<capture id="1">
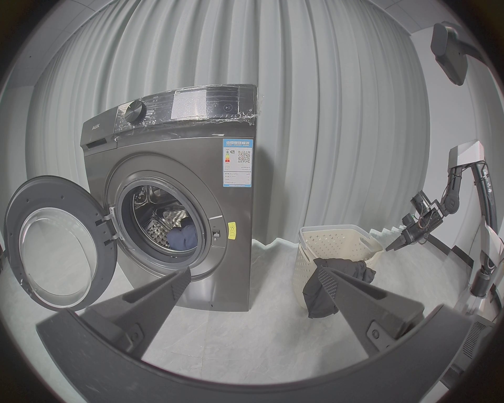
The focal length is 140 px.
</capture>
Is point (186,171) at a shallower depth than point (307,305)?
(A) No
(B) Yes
B
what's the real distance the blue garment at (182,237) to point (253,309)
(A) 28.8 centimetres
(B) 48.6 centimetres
B
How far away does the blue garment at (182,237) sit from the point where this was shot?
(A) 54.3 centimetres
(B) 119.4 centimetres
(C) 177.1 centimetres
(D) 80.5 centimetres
A
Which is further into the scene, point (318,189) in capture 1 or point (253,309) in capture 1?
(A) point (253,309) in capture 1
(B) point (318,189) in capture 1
B
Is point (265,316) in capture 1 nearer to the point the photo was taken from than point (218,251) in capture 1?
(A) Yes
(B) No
B
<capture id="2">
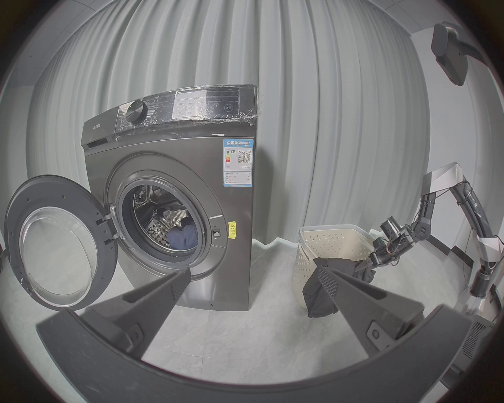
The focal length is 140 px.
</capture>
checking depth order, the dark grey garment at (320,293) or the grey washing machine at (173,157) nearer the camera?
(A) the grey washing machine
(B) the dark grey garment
A
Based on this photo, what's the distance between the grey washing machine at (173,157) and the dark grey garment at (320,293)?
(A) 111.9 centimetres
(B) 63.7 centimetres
B
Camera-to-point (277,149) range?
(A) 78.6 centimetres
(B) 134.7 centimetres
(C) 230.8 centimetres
A
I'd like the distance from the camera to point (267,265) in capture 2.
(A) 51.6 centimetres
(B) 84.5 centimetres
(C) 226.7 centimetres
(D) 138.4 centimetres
B
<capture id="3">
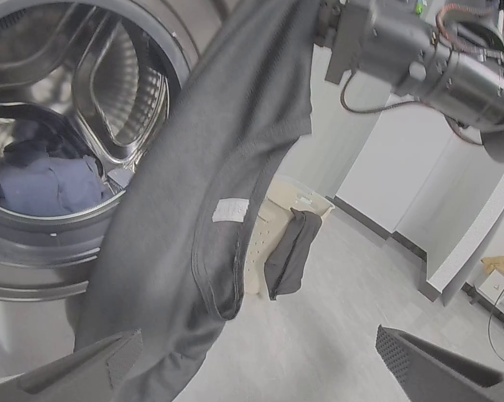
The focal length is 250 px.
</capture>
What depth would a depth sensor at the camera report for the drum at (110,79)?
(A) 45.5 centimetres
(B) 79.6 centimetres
A
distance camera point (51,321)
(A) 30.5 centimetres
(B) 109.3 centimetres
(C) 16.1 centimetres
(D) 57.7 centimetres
A
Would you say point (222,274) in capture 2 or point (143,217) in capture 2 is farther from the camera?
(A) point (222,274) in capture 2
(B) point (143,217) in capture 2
B
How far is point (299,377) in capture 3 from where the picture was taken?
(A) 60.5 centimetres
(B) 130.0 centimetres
A
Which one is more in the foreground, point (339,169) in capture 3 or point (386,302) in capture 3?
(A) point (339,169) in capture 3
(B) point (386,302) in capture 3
B
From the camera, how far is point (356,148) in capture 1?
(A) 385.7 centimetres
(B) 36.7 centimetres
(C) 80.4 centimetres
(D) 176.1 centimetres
C
